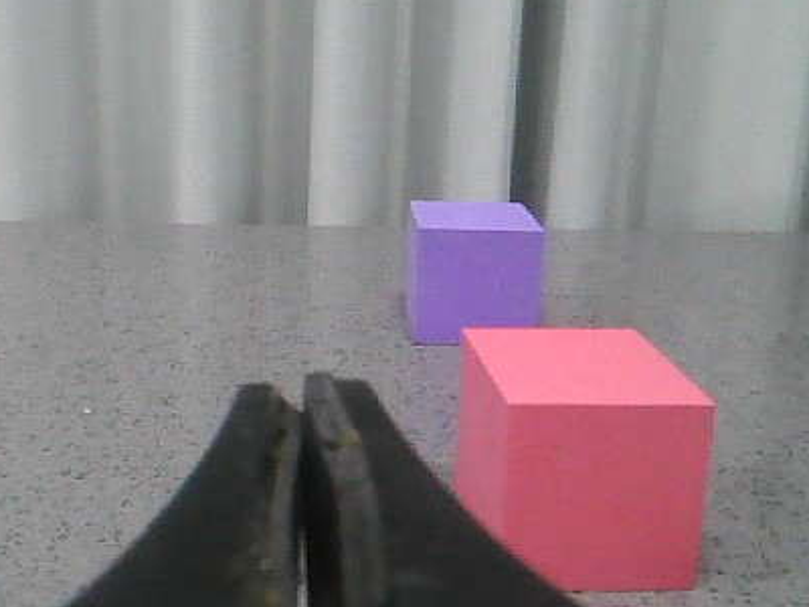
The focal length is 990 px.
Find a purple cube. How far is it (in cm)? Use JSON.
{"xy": [474, 255], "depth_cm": 48.2}
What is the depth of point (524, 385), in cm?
29.4
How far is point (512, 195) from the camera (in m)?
0.759
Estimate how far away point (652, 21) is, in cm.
72.5
